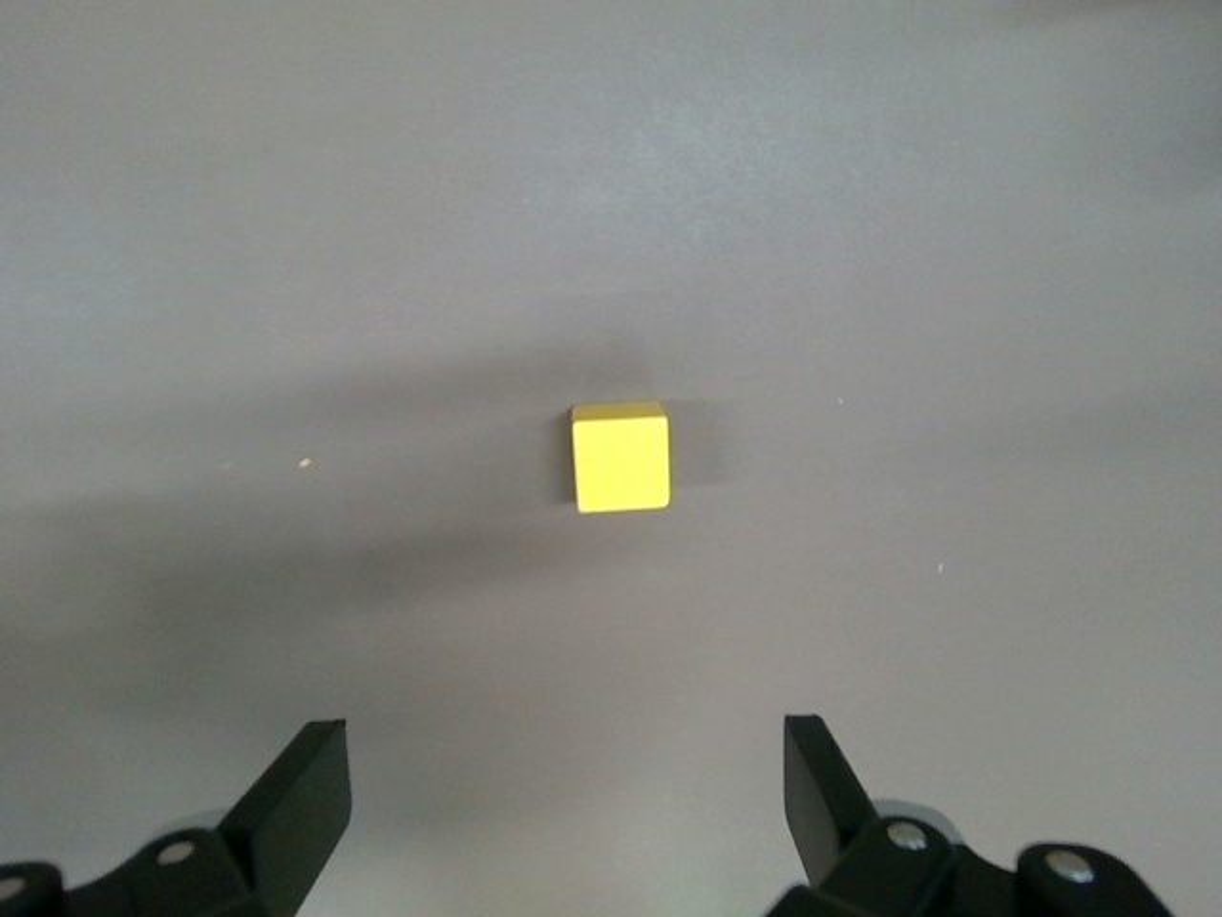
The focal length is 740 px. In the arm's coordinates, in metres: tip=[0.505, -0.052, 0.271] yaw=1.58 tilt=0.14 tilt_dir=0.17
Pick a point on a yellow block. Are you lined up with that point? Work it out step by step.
Yellow block: pixel (621, 459)
Going straight down, the gripper lands at: (580, 462)
Gap right in the picture ≈ 0.022 m
Gap up in the picture ≈ 0.001 m
Picture right, in the arm's axes = (cos(yaw), sin(yaw)) = (cos(1.58), sin(1.58)) = (-0.009, 1.000)
Picture up, in the arm's axes = (-sin(yaw), cos(yaw)) = (-1.000, -0.009)
Move = gap right × picture right + gap up × picture up = 0.022 × (-0.009, 1.000) + 0.001 × (-1.000, -0.009) = (-0.001, 0.022) m
New position = tip + move = (0.505, -0.052) + (-0.001, 0.022) = (0.504, -0.030) m
Length of the move = √((-0.001)² + 0.022²) = 0.022 m
Lined up (within 0.02 m)? 0.022 ≥ 0.02, so no
